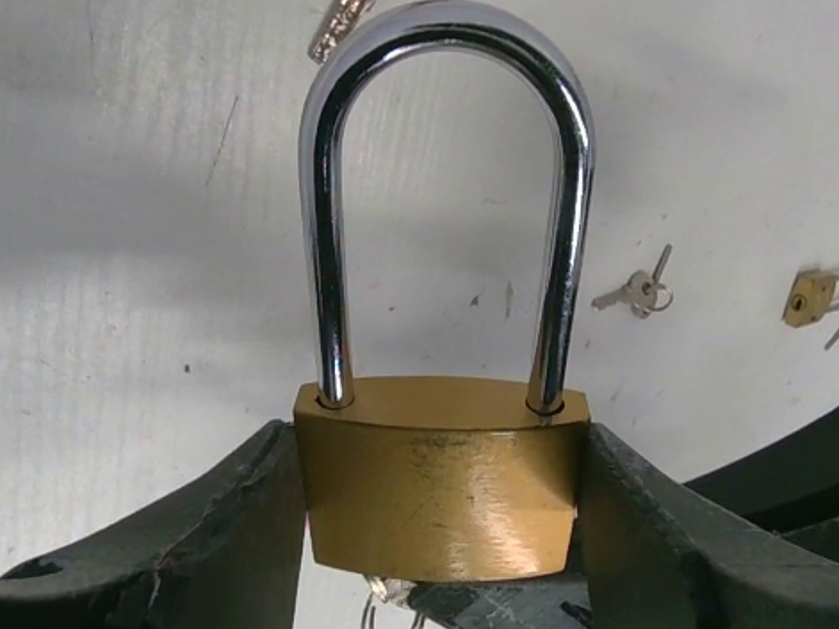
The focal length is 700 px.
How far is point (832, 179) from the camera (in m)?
0.367
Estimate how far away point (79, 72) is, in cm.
15.3
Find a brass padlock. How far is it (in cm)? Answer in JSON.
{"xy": [439, 480], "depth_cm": 12.8}
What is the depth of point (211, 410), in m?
0.209
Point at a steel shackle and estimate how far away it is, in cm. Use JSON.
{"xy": [431, 25], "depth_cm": 10.2}
